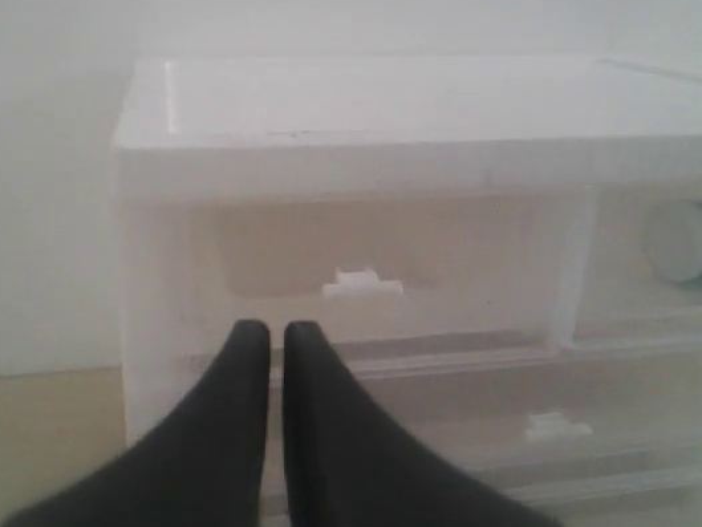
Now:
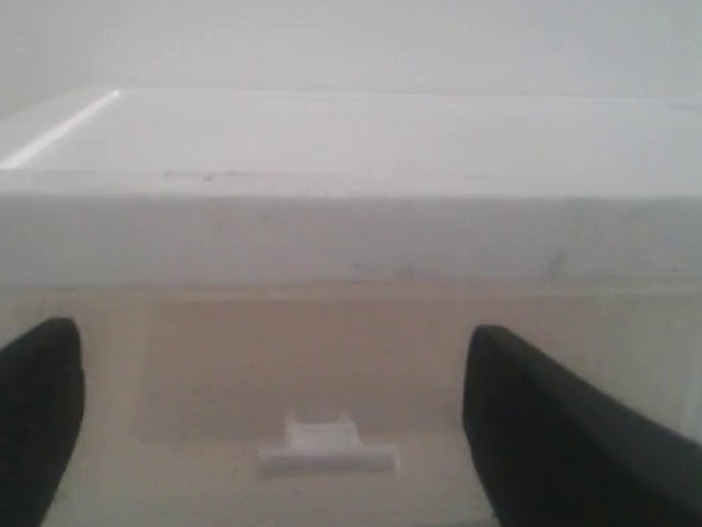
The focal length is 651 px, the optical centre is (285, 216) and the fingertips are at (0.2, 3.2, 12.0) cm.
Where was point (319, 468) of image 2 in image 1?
[356, 297]
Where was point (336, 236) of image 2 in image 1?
[368, 164]
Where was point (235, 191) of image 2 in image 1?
[314, 141]
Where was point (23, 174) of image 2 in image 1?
[191, 133]
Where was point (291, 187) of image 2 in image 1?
[343, 138]
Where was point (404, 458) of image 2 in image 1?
[404, 289]
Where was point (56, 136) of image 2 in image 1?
[171, 105]
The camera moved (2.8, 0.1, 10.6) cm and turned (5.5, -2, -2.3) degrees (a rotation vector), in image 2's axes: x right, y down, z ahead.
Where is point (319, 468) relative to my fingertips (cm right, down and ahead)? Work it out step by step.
In image 1: (356, 297)
Lens distortion: small
Corrected for the turn = (356, 297) rotated by (-5.5, 2, 2.3) degrees = (376, 365)
Disparity in y = 365 - 468 = -103 px
Pixels from centre = 365 - 216 = 149 px
Depth = (focal length * move down - pixels from centre * move ahead) / disparity = (651 * 0.1 - 149 * 10.6) / (-103) = (65.1 - 1579.4) / (-103) = -1514.3 / (-103) = 14.7 cm
Right of the camera = (x - centre x) * depth / focal length = (319 - 285) * 14.7 / 651 = 0.8 cm
Down from the camera = (y - centre y) * depth / focal length = (468 - 216) * 14.7 / 651 = 5.7 cm
From the fingertips = (right, down, depth) - fingertips = (0.8, 5.7, 14.7) - (0.2, 3.2, 12.0) = (0.6, 2.5, 2.7) cm
Would the fingertips close on that exact spot? no
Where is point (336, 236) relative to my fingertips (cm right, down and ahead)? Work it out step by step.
In image 1: (368, 164)
Lens distortion: small
Corrected for the turn = (368, 164) rotated by (-5.5, 2, 2.3) degrees = (392, 230)
Disparity in x = 392 - 336 = 56 px
Pixels from centre = 392 - 285 = 107 px
Depth = (focal length * move right - pixels from centre * move ahead) / disparity = (651 * 2.8 - 107 * 10.6) / 56 = (1822.8 - 1134.2) / 56 = 688.6 / 56 = 12.3 cm
Right of the camera = (x - centre x) * depth / focal length = (336 - 285) * 12.3 / 651 = 1.0 cm
Down from the camera = (y - centre y) * depth / focal length = (236 - 216) * 12.3 / 651 = 0.4 cm
From the fingertips = (right, down, depth) - fingertips = (1.0, 0.4, 12.3) - (0.2, 3.2, 12.0) = (0.8, -2.8, 0.3) cm
Would the fingertips close on that exact spot? no
